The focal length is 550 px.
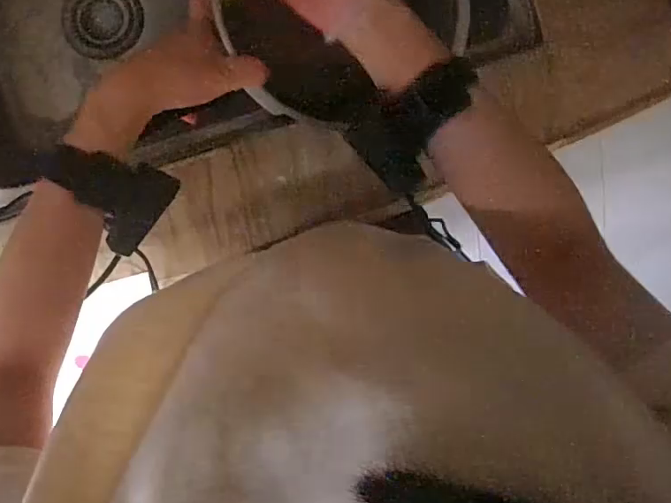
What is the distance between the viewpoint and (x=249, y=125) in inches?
21.18

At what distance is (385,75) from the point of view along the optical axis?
0.362 m

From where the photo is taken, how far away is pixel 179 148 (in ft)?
1.713

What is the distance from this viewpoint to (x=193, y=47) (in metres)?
0.361

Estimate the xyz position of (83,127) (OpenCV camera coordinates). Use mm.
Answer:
(-167, -83, 329)

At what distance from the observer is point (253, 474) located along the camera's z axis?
208 millimetres

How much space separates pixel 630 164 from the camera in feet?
5.711

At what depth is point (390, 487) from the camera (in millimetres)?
182

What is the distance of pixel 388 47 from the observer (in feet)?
1.169

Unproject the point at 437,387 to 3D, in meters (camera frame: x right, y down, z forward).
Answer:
(0.045, 0.056, 0.223)

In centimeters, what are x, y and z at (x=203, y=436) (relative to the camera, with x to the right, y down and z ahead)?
(-5.3, 8.1, 22.1)

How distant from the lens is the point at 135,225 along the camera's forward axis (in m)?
0.383
